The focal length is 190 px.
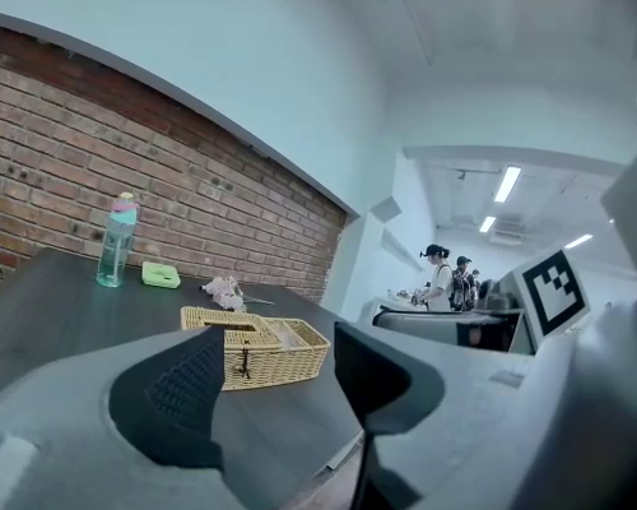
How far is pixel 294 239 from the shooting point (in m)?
1.22

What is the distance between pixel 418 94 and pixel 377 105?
50.8 centimetres

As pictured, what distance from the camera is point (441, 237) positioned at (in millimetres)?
5651

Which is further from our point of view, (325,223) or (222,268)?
(325,223)

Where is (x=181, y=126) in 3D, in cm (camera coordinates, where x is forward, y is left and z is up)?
(54.3, 53.5, 50.5)

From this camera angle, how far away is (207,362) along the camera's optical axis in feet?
0.23

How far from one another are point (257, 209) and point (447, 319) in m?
0.95

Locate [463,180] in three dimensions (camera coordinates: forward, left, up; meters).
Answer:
(3.019, -2.695, 1.271)

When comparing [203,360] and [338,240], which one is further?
[338,240]

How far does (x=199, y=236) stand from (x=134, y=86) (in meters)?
0.68

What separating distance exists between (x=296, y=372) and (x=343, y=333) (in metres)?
0.36

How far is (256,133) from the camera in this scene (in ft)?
2.26

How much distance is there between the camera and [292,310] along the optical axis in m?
0.85

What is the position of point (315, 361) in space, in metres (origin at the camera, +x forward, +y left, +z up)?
(0.413, 0.002, -0.239)

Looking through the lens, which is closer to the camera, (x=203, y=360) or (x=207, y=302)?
(x=203, y=360)

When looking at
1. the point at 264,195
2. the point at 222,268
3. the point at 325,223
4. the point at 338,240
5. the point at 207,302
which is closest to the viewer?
the point at 207,302

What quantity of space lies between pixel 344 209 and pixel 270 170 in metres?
0.72

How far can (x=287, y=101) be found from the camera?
0.76 metres

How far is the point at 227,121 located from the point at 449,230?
6567 mm

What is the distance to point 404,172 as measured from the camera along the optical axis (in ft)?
5.32

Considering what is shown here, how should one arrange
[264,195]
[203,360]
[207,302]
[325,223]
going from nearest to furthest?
1. [203,360]
2. [207,302]
3. [264,195]
4. [325,223]

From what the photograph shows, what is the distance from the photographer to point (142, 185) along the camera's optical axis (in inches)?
19.82

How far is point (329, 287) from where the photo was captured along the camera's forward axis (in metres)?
1.63
